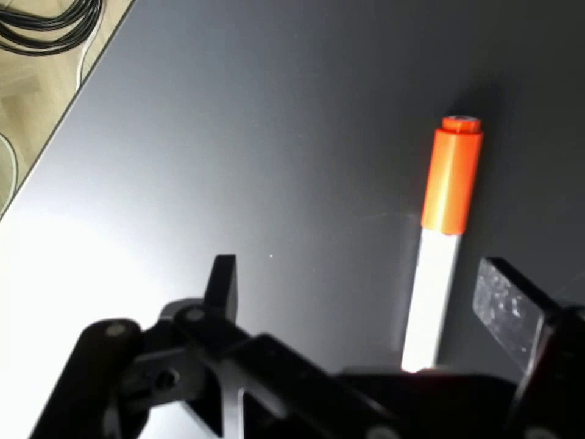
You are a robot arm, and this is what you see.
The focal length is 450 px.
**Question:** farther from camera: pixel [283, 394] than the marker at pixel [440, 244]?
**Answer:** no

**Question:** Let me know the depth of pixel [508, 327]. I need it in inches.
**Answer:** Approximately 5.6 inches.

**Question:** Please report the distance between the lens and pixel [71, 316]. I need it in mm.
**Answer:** It's 234 millimetres away.

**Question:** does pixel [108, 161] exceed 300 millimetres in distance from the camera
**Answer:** no

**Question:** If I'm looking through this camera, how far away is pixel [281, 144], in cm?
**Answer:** Estimated at 20.2 centimetres.

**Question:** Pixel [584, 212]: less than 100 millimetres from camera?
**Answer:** no

